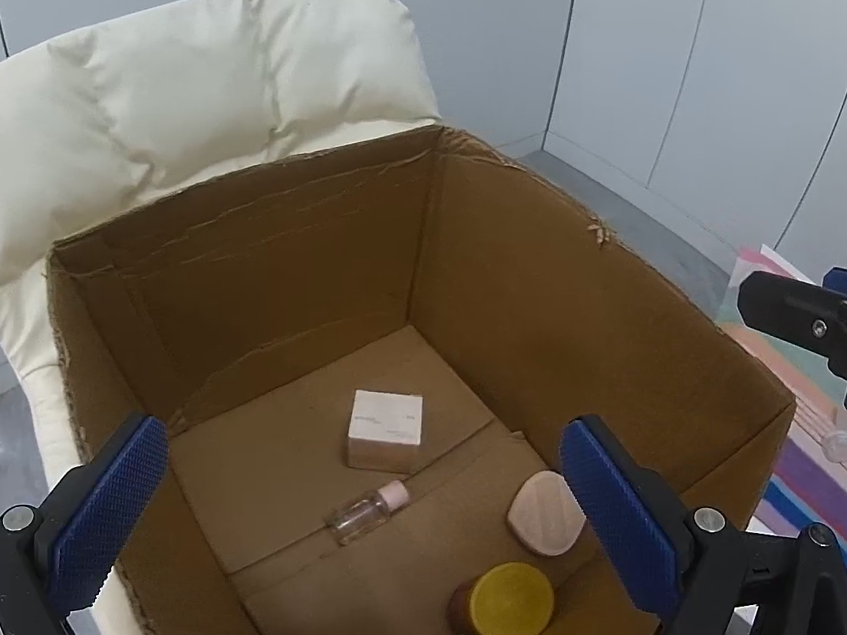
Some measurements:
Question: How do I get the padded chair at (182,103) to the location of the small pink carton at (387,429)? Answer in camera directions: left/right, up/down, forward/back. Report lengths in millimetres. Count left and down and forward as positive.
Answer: -180, 267, -58

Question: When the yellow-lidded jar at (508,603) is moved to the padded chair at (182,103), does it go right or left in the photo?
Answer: left

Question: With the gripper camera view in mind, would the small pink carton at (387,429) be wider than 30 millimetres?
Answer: Yes.

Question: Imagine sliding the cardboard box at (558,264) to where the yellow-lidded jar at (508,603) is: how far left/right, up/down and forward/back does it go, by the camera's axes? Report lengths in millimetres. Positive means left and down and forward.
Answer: 35, 208, -51

